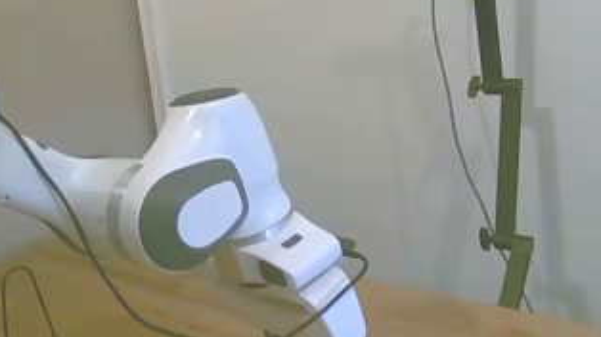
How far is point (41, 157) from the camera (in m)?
0.657
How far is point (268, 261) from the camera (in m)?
0.664
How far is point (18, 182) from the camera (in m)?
0.639
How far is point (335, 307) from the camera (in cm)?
65.6
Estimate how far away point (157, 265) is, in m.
0.614
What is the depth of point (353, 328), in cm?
66.4
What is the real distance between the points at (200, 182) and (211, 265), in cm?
19.7
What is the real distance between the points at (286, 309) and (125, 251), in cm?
17.3
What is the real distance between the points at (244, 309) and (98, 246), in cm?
18.9
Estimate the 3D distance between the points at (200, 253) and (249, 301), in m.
0.163
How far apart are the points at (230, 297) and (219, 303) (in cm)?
3.1
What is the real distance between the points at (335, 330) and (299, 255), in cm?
7.1
